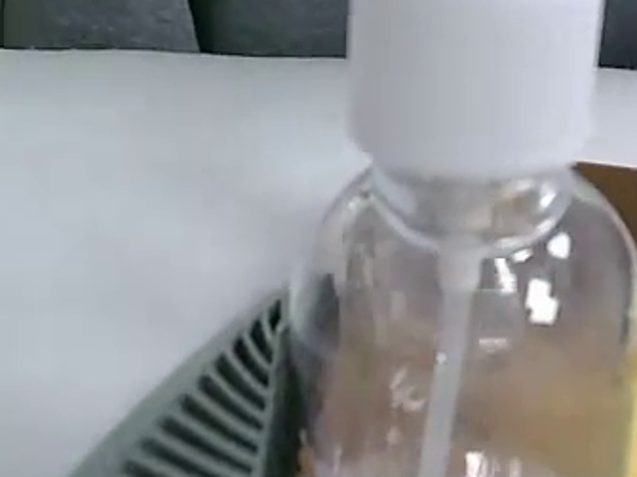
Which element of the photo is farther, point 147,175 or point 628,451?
point 147,175

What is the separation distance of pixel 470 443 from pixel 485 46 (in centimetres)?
4.3

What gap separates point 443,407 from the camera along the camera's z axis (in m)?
0.095

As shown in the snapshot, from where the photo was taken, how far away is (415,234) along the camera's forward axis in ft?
0.305

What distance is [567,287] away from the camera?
0.093 metres

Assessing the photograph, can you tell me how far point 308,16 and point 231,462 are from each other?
0.965 feet

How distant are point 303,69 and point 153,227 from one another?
120mm

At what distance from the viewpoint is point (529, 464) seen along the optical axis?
0.095 meters

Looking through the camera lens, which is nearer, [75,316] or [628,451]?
[628,451]

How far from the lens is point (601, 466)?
9.5cm

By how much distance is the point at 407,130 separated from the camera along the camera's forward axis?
3.55 inches

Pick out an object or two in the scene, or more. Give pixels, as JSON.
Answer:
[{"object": "clear bottle", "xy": [463, 415]}]

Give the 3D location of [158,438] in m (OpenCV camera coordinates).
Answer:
(-0.017, 0.021, 0.098)

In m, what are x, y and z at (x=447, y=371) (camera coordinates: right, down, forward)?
(0.014, 0.015, 0.094)

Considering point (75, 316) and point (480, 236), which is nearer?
point (480, 236)

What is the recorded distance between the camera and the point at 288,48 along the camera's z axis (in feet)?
1.266

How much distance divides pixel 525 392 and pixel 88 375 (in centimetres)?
19.7

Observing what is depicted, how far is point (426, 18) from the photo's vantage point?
0.282 feet
